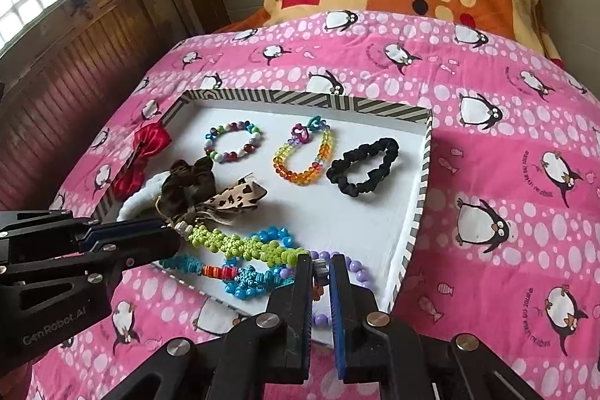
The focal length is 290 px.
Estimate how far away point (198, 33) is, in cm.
71.3
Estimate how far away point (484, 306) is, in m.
0.182
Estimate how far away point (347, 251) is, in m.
0.230
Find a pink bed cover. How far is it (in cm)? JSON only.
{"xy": [538, 130], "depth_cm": 24.3}
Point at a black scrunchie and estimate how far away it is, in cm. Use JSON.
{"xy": [338, 169], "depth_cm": 26.8}
